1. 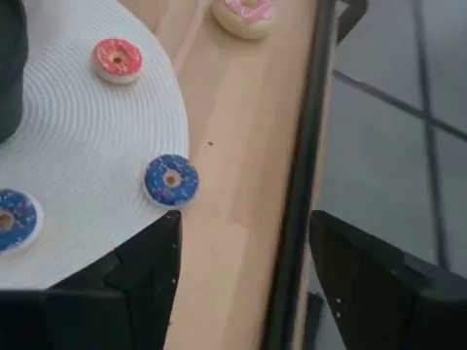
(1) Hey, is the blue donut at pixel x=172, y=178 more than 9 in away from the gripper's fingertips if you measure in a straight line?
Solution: no
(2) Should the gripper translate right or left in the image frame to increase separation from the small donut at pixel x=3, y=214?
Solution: right
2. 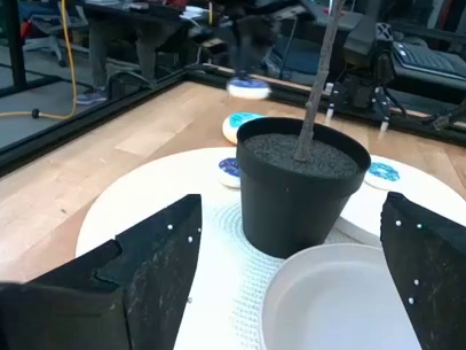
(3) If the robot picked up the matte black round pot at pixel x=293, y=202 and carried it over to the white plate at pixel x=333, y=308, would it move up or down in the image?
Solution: down
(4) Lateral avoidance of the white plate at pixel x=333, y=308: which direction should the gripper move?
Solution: left
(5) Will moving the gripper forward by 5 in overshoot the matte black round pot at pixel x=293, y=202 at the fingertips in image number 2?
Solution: no
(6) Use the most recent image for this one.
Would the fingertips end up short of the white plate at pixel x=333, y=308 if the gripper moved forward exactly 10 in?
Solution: no
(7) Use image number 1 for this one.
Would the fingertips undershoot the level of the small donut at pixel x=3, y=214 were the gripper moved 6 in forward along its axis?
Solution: no
